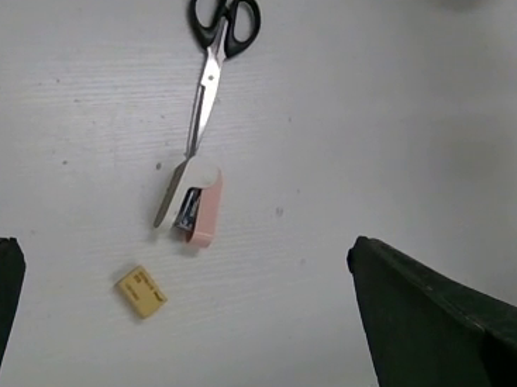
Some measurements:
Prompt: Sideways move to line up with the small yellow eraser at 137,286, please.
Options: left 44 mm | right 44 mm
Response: left 44 mm

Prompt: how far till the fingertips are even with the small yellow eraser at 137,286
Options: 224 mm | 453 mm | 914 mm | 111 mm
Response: 111 mm

